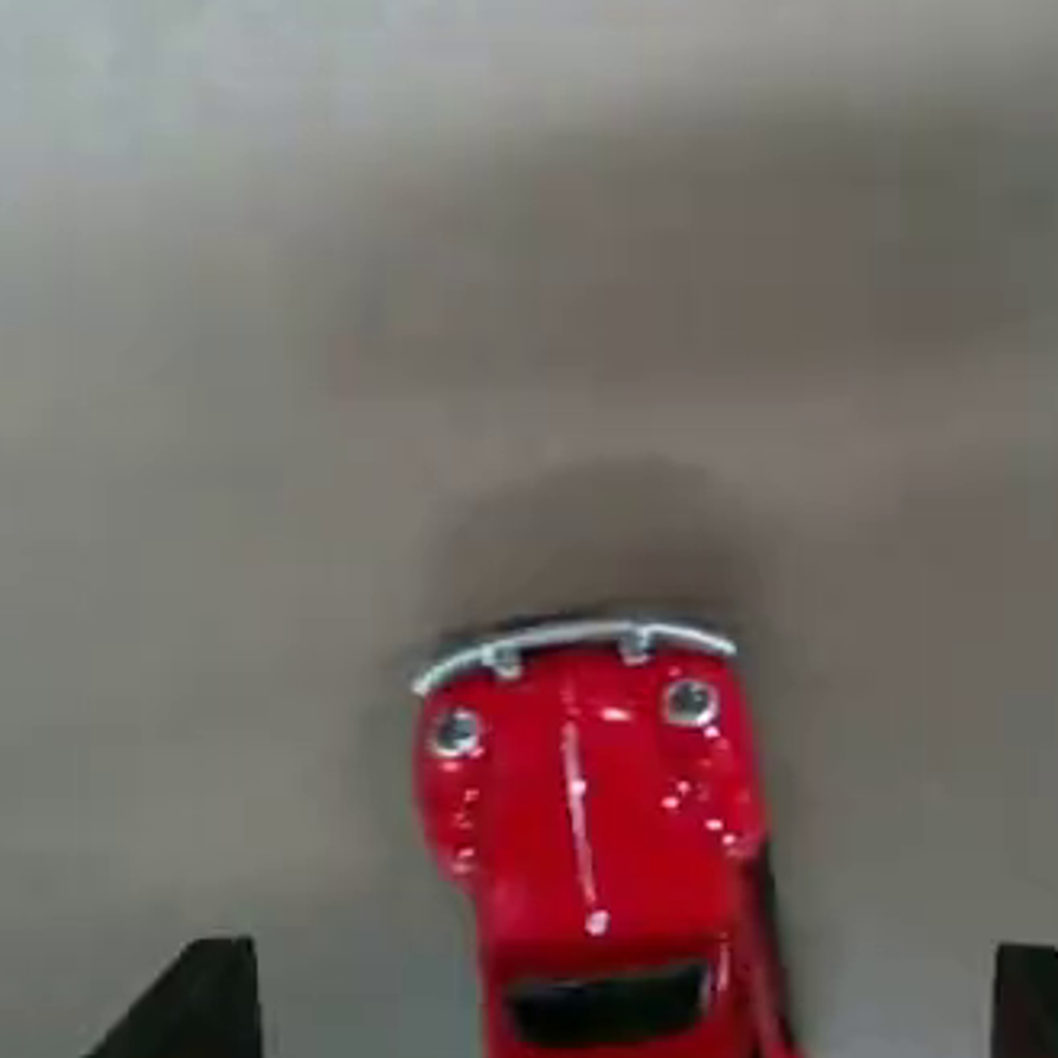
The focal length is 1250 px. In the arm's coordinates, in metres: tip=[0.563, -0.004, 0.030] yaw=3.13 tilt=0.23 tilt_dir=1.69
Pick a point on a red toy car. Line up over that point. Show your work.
Red toy car: at (609, 950)
Spot straight below the gripper: (634, 955)
Error right in the image ≈ -0.003 m
Error up in the image ≈ 0.001 m
Image right, in the arm's axes = (cos(yaw), sin(yaw)) = (cos(3.13), sin(3.13)) = (-1.000, 0.012)
Image up, in the arm's axes = (-sin(yaw), cos(yaw)) = (-0.012, -1.000)
Move = error right · image right + error up · image up = -0.003 · (-1.000, 0.012) + 0.001 · (-0.012, -1.000) = (0.003, -0.001) m
New position = tip + move = (0.563, -0.004) + (0.003, -0.001) = (0.566, -0.005) m
Length of the move = √(0.003² + (-0.001)²) = 0.003 m
Lined up before the move (within 0.02 m)? 0.003 < 0.02, so yes
